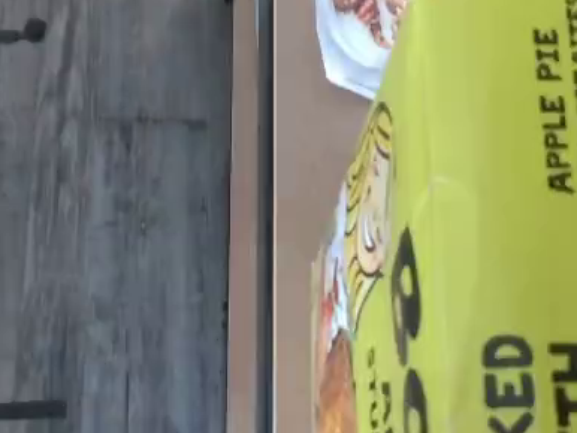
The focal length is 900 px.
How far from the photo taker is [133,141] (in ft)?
3.599

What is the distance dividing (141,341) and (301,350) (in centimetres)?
75.1

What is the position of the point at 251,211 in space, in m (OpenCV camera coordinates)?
(-0.040, -0.006, 0.997)

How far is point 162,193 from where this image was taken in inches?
42.31

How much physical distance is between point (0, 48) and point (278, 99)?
900 millimetres

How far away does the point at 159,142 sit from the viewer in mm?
1100

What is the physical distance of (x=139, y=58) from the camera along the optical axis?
114.0 centimetres

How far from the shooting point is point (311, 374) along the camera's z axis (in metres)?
0.275

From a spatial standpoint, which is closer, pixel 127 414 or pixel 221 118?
pixel 127 414

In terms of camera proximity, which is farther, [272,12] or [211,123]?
[211,123]

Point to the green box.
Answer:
(535, 330)

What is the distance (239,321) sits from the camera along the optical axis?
949mm

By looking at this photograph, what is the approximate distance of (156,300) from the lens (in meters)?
1.024

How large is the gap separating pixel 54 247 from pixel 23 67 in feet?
0.773

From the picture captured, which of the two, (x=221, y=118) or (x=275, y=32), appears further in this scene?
(x=221, y=118)

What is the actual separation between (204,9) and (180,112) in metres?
0.150

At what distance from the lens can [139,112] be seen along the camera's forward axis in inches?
43.80

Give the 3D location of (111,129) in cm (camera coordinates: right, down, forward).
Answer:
(-21.3, -10.4, 110.0)
